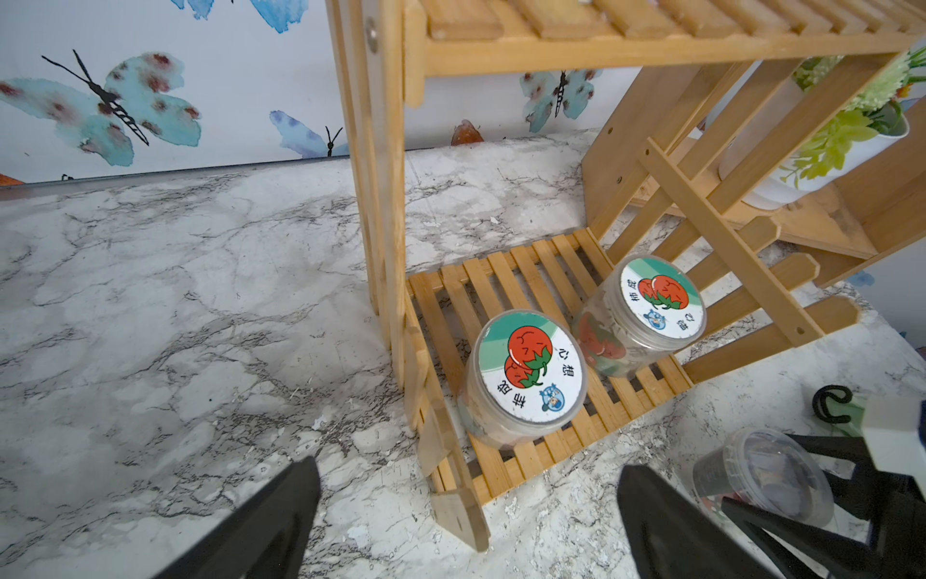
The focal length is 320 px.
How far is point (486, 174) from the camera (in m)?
0.471
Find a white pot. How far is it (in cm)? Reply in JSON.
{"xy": [773, 194], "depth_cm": 38.8}
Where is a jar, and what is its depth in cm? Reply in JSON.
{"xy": [522, 394], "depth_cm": 21.3}
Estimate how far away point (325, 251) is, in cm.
36.2
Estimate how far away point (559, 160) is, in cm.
51.8
